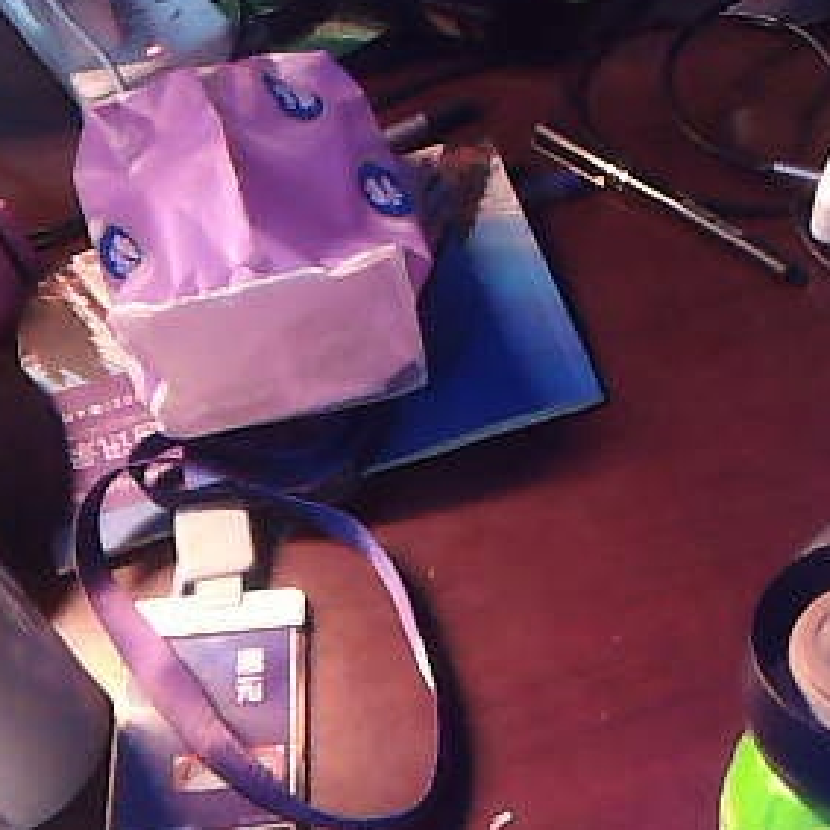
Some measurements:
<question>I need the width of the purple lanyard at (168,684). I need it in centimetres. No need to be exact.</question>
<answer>9 centimetres</answer>
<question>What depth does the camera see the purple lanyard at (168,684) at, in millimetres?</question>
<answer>437 millimetres</answer>
